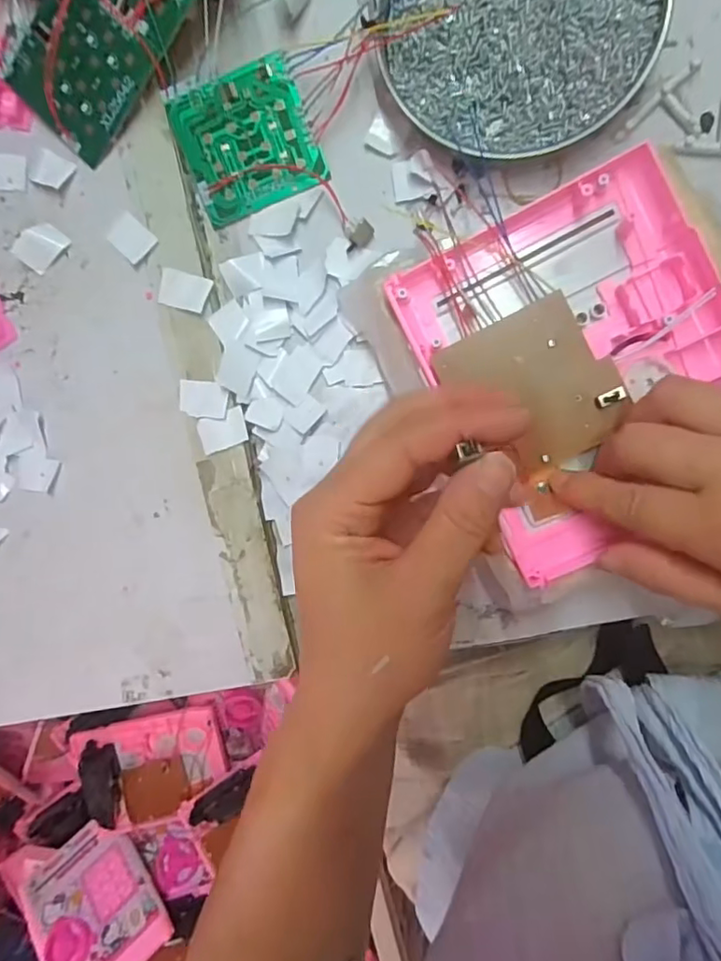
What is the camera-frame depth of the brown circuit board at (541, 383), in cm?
27.2
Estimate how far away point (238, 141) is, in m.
0.314
